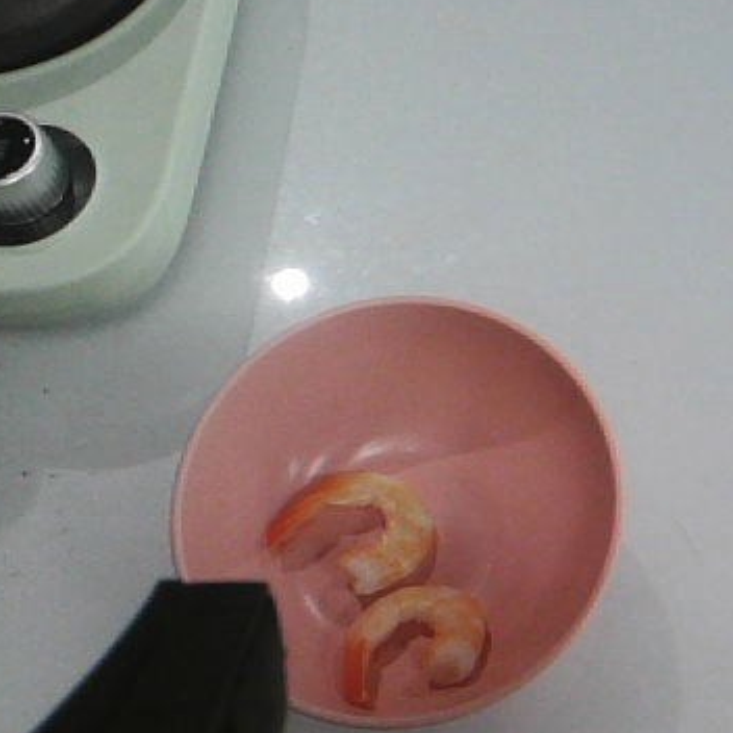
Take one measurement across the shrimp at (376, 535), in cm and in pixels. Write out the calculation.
Real span: about 5.0 cm
Opposite edges: (299, 494), (427, 563)
Span in the image = sqrt((427 - 299)^2 + (563 - 494)^2) = 145 px
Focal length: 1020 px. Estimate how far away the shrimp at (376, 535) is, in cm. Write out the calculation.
Distance = focal length * real span / span in the image = 1020 * 5.0 / 145 = 35.2 cm
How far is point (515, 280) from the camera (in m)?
0.406
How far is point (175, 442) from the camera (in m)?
0.380
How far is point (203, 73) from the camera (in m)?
0.387
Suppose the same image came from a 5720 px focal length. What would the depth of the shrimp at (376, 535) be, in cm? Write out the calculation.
Distance = focal length * real span / span in the image = 5720 * 5.0 / 145 = 197.2 cm
